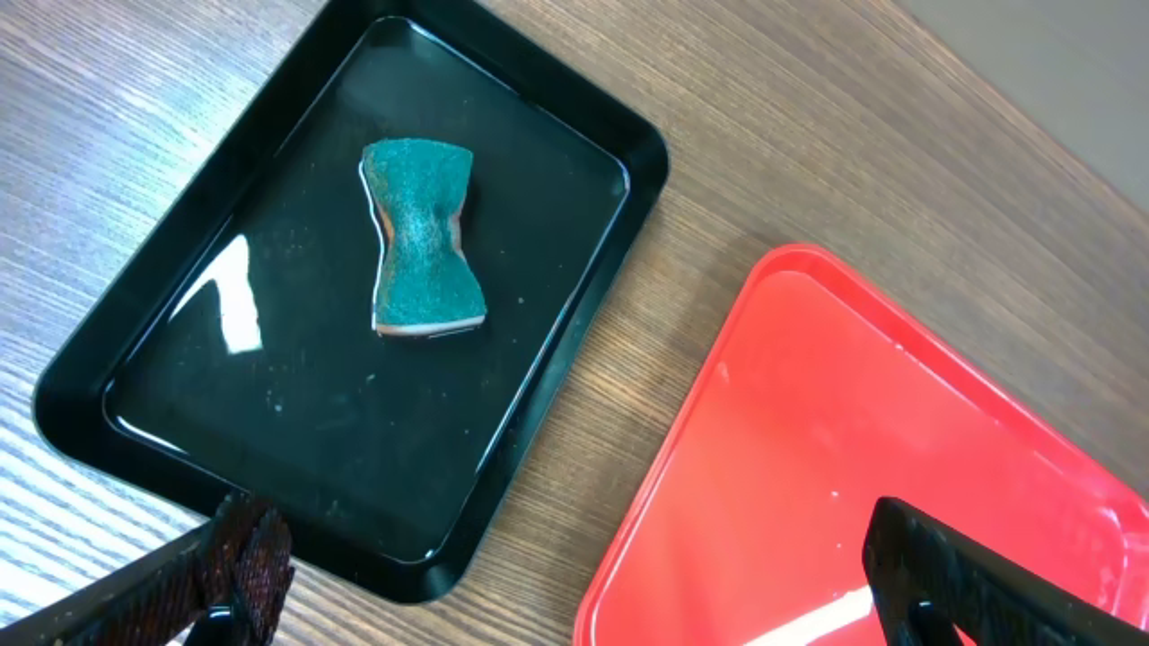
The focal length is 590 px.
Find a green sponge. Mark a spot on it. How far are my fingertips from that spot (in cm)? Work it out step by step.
Where the fingertips would meet: pixel (570, 531), depth ≈ 9.5 cm
Green sponge: pixel (426, 237), depth ≈ 28.0 cm
Ahead = object depth − fingertip depth = 28.0 − 9.5 = 18.5 cm
Right of the fingertips ≈ -7.1 cm
Down from the fingertips ≈ -7.6 cm
Total distance = √(ahead² + right² + down²) = √(18.5² + (-7.1)² + (-7.6)²) = 21.2 cm
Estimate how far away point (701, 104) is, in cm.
37.6
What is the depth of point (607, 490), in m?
0.328
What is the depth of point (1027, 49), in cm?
42.4
